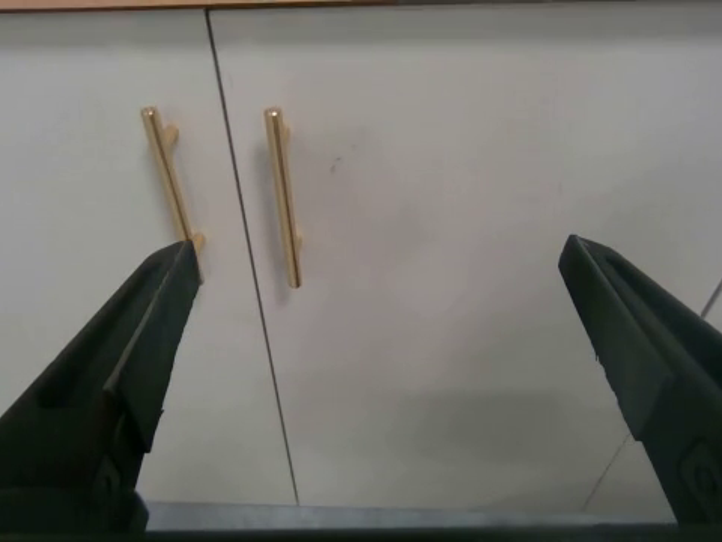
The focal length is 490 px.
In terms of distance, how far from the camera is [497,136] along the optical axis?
32.1 centimetres

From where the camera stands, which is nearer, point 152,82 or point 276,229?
point 152,82

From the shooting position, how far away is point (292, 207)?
1.137 feet

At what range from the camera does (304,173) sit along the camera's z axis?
341mm

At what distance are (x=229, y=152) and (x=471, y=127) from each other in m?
0.162

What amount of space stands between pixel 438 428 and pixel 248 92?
1.428ft

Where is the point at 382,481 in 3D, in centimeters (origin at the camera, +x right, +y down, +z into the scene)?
(3.1, 29.5, 67.8)

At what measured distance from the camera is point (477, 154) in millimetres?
330

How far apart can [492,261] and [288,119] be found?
0.196 metres

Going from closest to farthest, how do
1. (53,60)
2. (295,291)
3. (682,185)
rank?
(53,60) < (682,185) < (295,291)

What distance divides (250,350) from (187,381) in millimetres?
97

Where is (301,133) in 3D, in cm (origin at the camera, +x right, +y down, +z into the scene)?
(-3.9, -9.0, 32.0)

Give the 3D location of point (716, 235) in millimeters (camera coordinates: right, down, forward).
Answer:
(273, -27, 377)

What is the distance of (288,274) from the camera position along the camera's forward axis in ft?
1.278

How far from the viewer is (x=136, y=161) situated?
1.099 ft

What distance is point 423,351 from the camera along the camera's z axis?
47.6cm

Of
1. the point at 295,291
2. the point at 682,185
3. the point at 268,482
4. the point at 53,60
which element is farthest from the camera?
the point at 268,482

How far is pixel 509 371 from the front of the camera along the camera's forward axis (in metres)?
0.495

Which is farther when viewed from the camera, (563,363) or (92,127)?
(563,363)

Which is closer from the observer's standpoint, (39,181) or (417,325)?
(39,181)

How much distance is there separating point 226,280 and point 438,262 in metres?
0.179

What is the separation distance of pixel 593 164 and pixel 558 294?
12.7cm

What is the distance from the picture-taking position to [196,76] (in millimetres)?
294
